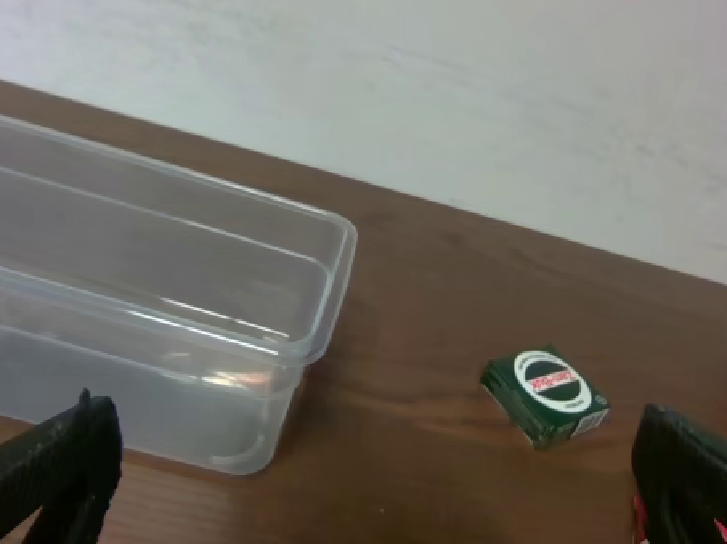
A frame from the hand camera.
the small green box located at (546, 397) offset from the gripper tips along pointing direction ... 7.9 inches
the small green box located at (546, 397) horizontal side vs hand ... right
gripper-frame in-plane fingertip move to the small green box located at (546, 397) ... right: 4.4 inches / down: 6.2 inches
